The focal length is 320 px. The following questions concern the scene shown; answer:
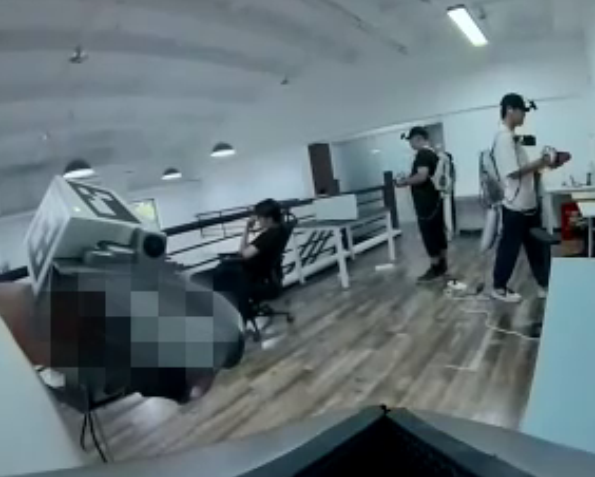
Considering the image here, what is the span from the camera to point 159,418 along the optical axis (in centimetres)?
176.9

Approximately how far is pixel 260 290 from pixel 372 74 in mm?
3956

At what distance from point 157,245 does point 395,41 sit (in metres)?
5.045

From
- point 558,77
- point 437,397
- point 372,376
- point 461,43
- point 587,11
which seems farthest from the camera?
point 461,43

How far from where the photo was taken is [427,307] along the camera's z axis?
2.378 m

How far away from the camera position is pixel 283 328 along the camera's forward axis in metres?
2.625

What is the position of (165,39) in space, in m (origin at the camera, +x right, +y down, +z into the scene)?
(-1.798, -2.523, 3.833)

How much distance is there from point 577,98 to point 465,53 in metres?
1.701

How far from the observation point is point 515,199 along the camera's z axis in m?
1.917

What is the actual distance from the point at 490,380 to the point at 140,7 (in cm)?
454.5

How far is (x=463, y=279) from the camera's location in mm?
2745

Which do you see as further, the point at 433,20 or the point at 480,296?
the point at 433,20

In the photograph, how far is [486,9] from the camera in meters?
2.718

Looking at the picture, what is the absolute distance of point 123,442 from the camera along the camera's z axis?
1588 mm

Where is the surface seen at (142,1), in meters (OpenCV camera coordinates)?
(-1.749, -2.443, 2.956)

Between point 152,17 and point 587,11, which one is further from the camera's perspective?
point 152,17

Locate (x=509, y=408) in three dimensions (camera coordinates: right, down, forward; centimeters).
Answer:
(93.8, 79.9, 114.1)

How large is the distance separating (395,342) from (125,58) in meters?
4.659

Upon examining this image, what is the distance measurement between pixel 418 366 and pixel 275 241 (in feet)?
4.704

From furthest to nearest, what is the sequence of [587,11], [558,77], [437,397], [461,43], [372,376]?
[461,43] → [558,77] → [587,11] → [372,376] → [437,397]

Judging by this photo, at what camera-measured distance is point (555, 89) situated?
3.126 meters

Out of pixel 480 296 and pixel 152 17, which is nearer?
pixel 480 296

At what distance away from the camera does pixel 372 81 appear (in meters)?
4.744
